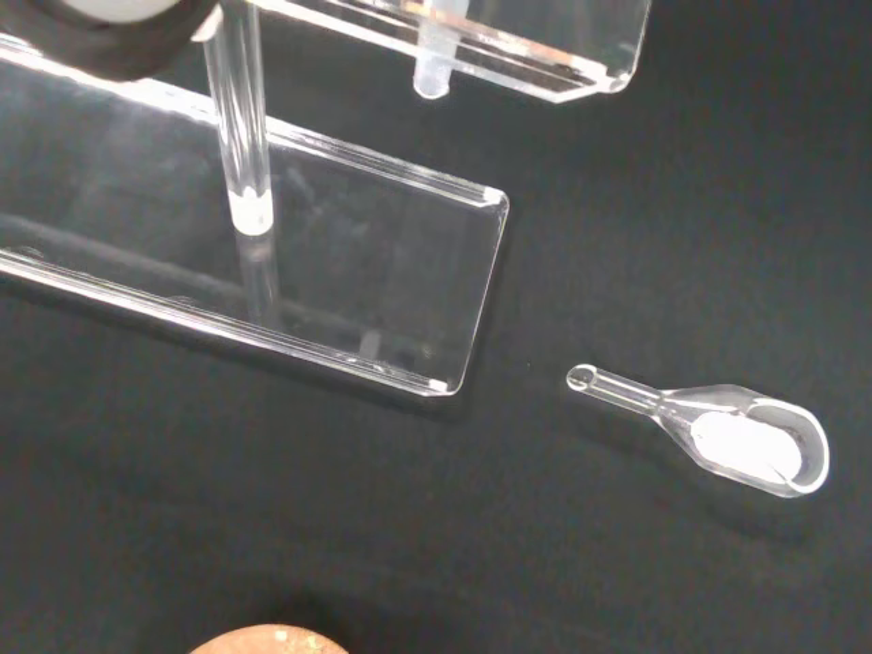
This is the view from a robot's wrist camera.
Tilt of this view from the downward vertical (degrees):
23
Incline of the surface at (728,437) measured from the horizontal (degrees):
38
